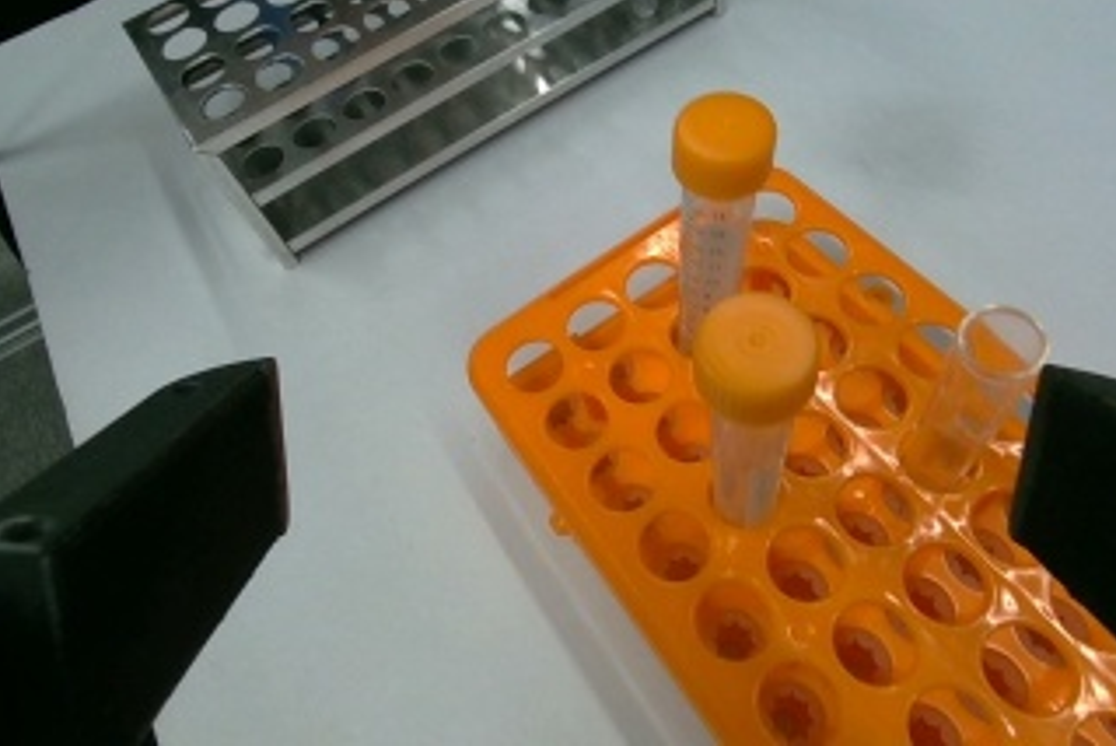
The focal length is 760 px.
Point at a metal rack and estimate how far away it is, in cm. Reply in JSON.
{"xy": [397, 36], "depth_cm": 28.5}
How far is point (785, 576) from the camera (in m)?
0.187
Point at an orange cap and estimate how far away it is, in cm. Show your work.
Position in the image: (725, 124)
Edge pixels: (724, 92), (724, 197)
Span in the image = 197 - 92 = 105 px
Physical span ≈ 2.2 cm
Distance = focal length × physical span / span in the image = 760 × 2.2 / 105 = 15.9 cm
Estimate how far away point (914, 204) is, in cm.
29.6
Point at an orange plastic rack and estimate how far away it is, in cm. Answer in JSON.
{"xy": [855, 625], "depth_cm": 17.6}
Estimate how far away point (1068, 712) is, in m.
0.160
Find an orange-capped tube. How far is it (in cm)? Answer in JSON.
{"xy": [757, 337], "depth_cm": 12.5}
